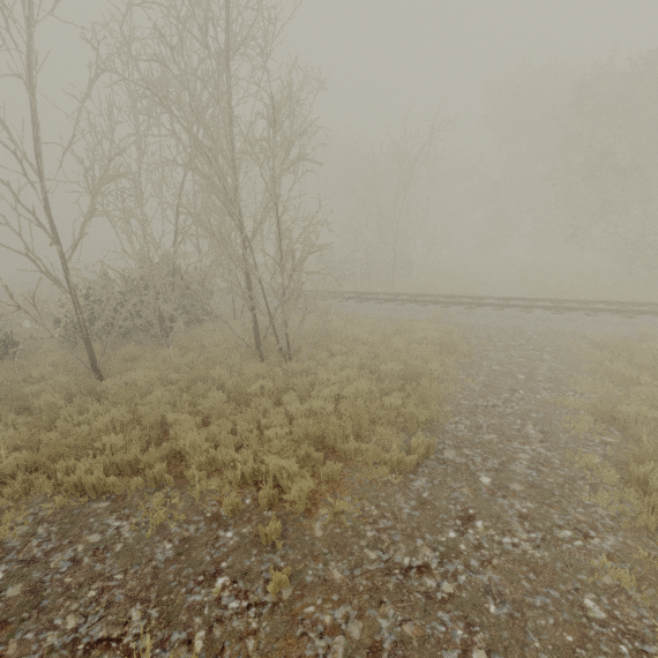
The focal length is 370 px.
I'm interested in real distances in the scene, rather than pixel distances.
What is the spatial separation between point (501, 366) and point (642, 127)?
19.9 meters

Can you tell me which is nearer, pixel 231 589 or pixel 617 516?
pixel 231 589

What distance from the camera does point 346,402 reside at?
803 centimetres

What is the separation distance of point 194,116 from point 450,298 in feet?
42.3

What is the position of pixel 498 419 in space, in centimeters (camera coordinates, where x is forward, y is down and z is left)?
(790, 196, -362)

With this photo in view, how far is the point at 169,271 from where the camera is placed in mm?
15807

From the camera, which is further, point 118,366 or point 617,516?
point 118,366

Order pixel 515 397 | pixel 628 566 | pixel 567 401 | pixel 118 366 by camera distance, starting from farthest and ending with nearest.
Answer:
pixel 118 366, pixel 515 397, pixel 567 401, pixel 628 566

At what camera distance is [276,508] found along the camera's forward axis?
5584 millimetres

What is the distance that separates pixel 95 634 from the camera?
12.6 ft

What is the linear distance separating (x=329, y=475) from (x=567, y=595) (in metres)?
3.43

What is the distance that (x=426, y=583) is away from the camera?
168 inches

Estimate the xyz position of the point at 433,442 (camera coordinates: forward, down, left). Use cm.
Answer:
(660, 206, -188)

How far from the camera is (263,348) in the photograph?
493 inches

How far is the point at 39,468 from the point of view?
659 cm

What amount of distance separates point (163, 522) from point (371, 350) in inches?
305

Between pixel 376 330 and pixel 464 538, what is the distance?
8889 mm

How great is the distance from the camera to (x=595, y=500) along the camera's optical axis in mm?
5461

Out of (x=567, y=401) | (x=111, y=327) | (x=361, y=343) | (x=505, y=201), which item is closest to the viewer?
(x=567, y=401)

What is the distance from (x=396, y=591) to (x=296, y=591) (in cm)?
117

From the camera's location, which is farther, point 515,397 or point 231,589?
point 515,397

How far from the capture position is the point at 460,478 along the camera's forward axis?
20.0 ft

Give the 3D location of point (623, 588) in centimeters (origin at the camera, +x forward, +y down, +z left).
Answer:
(411, 294, -333)
